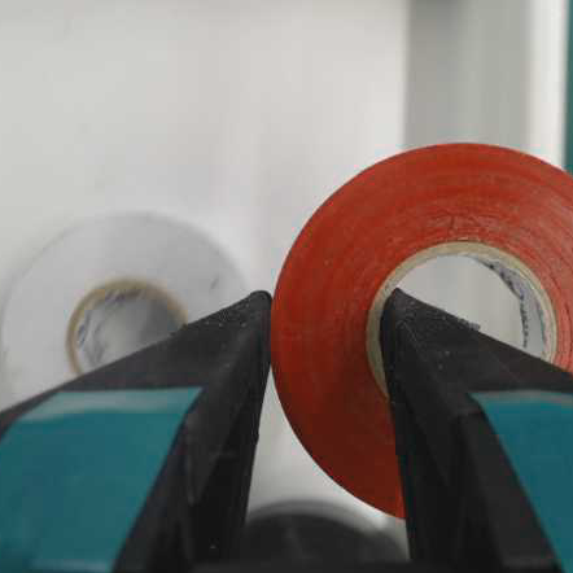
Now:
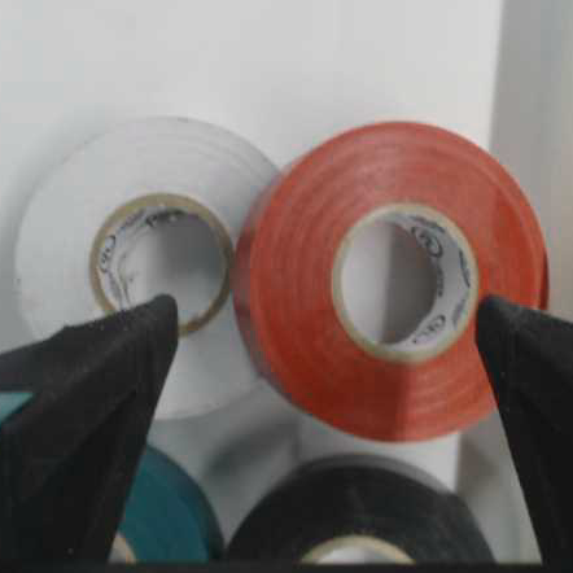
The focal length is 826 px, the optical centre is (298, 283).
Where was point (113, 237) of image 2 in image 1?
[88, 314]
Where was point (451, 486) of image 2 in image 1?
[381, 525]
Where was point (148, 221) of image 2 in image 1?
[117, 299]
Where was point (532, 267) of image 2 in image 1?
hidden
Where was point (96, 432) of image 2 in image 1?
on the gripper
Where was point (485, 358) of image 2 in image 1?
on the gripper
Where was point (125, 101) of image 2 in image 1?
[98, 193]
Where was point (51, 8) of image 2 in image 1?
[33, 112]
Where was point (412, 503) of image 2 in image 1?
[343, 542]
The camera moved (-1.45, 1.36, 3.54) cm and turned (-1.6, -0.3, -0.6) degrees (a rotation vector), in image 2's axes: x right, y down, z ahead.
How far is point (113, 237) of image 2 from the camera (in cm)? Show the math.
Match in image 1: (88, 314)
Lens distortion: small
Without the rotation = (88, 314) rotated by (1.6, 0.3, 0.6) degrees = (93, 289)
Parallax in y = 289 - 237 = 52 px
Pixels from centre = 289 - 283 = 6 px
Depth = (focal length · move down - pixels from centre · move ahead) / parallax = (826 · 1.36 - 6 · 3.54) / 52 = (1123.36 - 21.24) / 52 = 1102.12 / 52 = 21.2 cm
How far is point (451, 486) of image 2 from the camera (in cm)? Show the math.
Match in image 1: (381, 525)
Lens distortion: small
Without the rotation = (381, 525) rotated by (1.6, 0.3, 0.6) degrees = (382, 501)
Parallax in x = 382 - 451 = -69 px
Pixels from centre = 382 - 298 = 84 px
Depth = (focal length · move right - pixels from centre · move ahead) / parallax = (826 · (-1.45) - 84 · 3.54) / (-69) = (-1197.7 - 297.36) / (-69) = -1495.06 / (-69) = 21.7 cm
